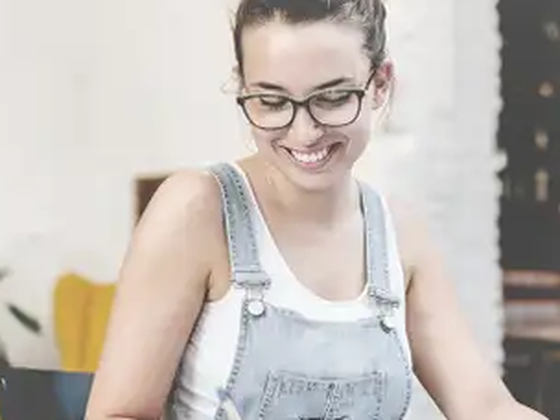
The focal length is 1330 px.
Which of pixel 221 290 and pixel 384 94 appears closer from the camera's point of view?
pixel 221 290

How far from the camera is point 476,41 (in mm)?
2953

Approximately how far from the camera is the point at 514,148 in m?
2.89

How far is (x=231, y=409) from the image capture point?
3.79ft

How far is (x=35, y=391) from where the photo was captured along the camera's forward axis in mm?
1819

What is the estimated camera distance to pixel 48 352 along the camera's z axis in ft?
11.2

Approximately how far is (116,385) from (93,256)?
6.68 ft

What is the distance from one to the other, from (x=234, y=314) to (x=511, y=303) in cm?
151

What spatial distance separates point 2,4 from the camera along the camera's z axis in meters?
3.30

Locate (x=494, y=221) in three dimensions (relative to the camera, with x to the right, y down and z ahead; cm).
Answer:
(48, 3, 293)

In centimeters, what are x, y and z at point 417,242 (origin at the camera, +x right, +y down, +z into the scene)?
(18, 4, 173)

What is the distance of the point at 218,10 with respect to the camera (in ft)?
10.6

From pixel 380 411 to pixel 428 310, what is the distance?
0.61 ft

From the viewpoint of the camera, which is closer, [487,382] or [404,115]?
[487,382]

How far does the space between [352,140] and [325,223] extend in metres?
0.11

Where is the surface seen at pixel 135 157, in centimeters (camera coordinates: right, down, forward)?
(-36, -13, 341)

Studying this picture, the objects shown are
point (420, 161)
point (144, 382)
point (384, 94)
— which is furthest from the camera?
point (420, 161)

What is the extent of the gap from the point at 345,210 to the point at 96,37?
1890mm

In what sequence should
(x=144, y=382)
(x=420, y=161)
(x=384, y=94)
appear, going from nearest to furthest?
1. (x=144, y=382)
2. (x=384, y=94)
3. (x=420, y=161)

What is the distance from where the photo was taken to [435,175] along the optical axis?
9.76 ft

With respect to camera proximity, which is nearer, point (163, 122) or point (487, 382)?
point (487, 382)

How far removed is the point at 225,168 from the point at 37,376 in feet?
1.42

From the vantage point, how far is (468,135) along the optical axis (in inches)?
116
